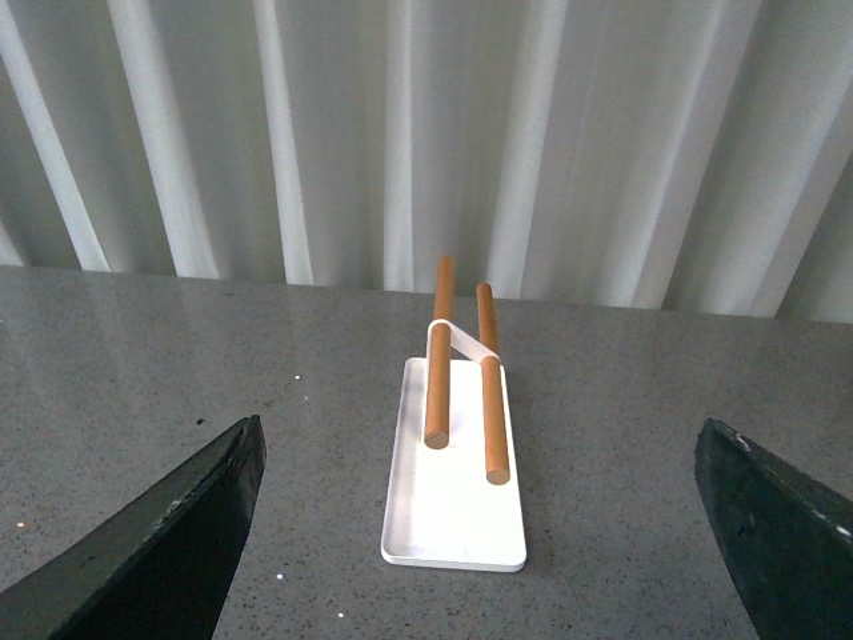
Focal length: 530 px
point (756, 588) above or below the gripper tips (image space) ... below
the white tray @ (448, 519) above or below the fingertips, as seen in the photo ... below
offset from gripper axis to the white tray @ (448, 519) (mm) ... right 9, down 271
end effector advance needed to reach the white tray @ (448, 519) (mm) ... 210
